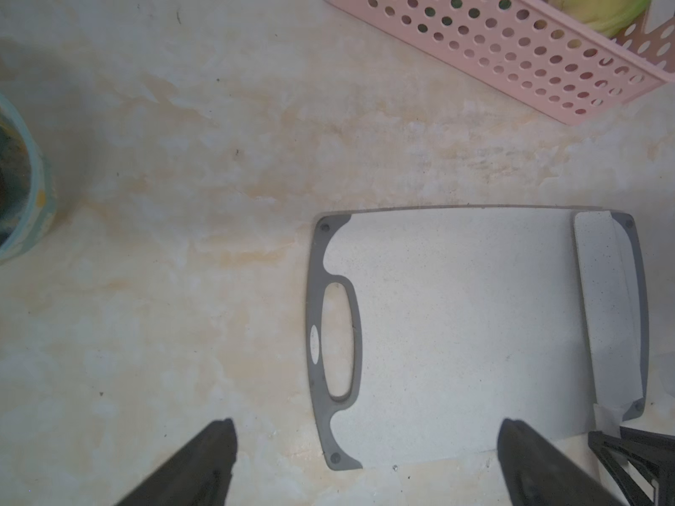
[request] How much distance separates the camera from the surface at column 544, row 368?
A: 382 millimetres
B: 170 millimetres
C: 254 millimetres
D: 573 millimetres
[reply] C
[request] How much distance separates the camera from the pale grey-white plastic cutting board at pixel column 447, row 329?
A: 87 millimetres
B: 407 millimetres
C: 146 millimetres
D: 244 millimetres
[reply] D
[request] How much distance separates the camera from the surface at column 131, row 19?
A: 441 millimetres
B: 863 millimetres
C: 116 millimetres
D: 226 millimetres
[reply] D
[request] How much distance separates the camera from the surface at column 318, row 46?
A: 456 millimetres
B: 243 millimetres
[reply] B
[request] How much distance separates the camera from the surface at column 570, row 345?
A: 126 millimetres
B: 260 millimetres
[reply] B
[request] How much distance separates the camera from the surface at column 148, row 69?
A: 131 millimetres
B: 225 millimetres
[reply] B
